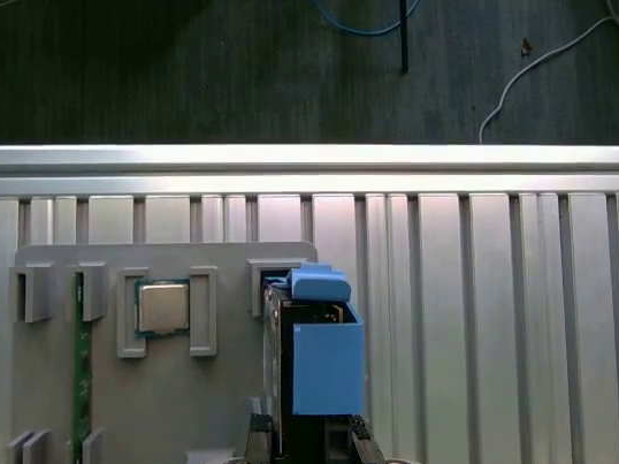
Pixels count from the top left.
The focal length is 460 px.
Distance of the disk at pixel column 322, row 357 from the lens? Measure in inches.
Answer: Approximately 4.9 inches.
Distance of the processor chip at pixel column 161, row 307 from the lens? Measure in inches.
Answer: Approximately 11.8 inches.
Distance of the green memory stick at pixel column 82, row 404 from the lens? Measure in inches.
Answer: Approximately 11.3 inches.
the processor chip at pixel column 161, row 307, width
Measure in inches.
Answer: Just about 1.2 inches.
what's the real distance the disk at pixel column 322, row 357 to the processor chip at pixel column 161, row 307
Measure in inches.
Answer: Looks like 7.8 inches.
